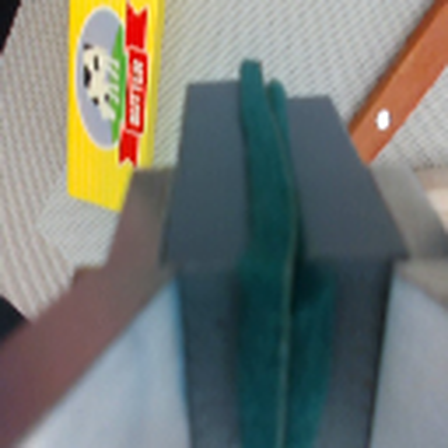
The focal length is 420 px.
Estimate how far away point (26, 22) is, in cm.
16.9
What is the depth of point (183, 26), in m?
0.169
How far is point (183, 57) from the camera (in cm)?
17.3
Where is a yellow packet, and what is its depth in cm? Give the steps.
Location: (117, 47)
Edge pixels: (68, 102), (155, 105)
Size in pixels = sqrt((155 - 68)**2 + (105 - 102)**2) = 87 px
Physical size ~ 3.6 cm
Distance = focal length * physical size / size in pixels = 420 * 3.6 / 87 = 17.4 cm
